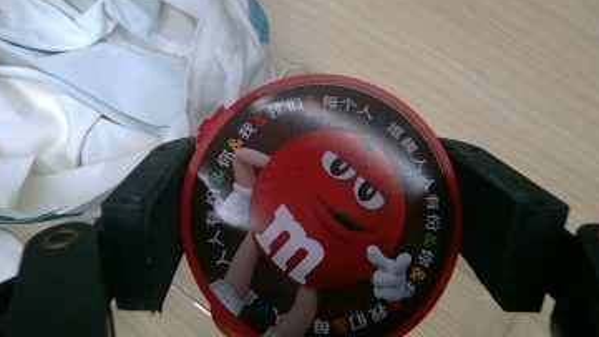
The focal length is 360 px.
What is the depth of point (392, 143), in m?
0.08
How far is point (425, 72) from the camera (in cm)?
32.2
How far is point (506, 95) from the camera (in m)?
0.32
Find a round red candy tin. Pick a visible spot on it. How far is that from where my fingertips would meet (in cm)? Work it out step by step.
Where the fingertips would meet: pixel (311, 158), depth ≈ 11.2 cm
Round red candy tin: pixel (321, 216), depth ≈ 7.6 cm
Forward = object depth − fingertip depth = 7.6 − 11.2 = -3.6 cm
Right of the fingertips ≈ -0.1 cm
Down from the fingertips ≈ 1.0 cm
Straight-line distance = √(forward² + right² + down²) = √((-3.6)² + (-0.1)² + 1.0²) = 3.7 cm
